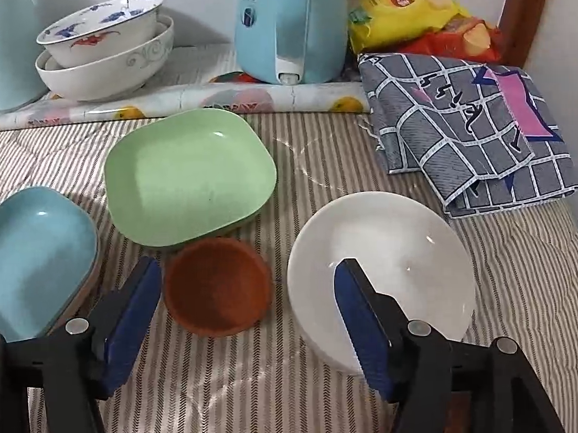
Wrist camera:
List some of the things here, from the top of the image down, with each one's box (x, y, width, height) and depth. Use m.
1. white bowl: [36, 15, 138, 86], 0.328 m
2. red snack bag: [398, 17, 105, 45], 0.300 m
3. green plate: [104, 109, 172, 139], 0.298 m
4. white bowl: [287, 191, 188, 184], 0.202 m
5. brown bowl: [164, 238, 109, 99], 0.219 m

